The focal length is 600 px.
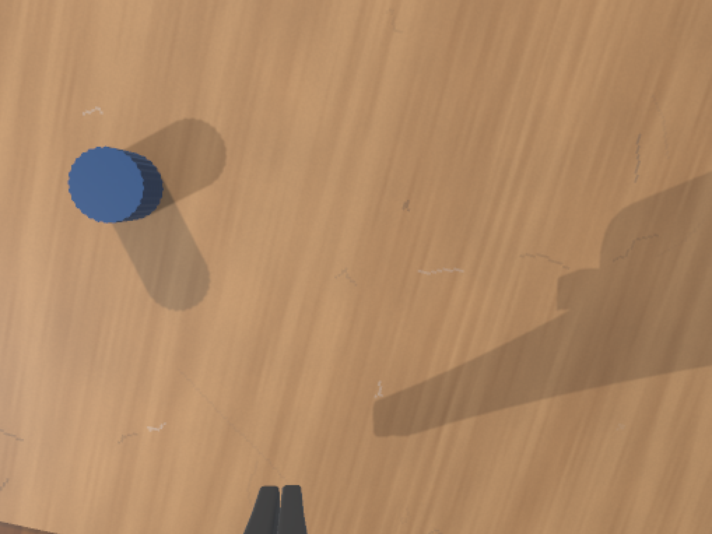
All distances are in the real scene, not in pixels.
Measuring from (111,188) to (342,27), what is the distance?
76 millimetres

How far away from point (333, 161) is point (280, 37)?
0.119ft

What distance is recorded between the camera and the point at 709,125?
17.9cm

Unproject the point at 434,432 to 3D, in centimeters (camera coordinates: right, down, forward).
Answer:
(2.4, 5.2, 18.5)

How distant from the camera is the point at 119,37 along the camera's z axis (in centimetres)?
16.6

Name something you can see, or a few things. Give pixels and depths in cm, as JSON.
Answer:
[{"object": "cap", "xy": [115, 185], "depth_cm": 15.2}]

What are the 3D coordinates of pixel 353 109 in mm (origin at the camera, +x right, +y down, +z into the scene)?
(-1, -44, 172)

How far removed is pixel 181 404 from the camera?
7.05 inches

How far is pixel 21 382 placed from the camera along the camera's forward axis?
175 millimetres

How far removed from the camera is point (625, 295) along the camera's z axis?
0.602ft

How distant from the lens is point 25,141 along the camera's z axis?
0.168 m

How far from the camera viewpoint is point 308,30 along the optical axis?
169 mm

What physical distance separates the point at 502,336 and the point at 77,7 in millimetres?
151

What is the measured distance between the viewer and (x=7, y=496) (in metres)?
0.179
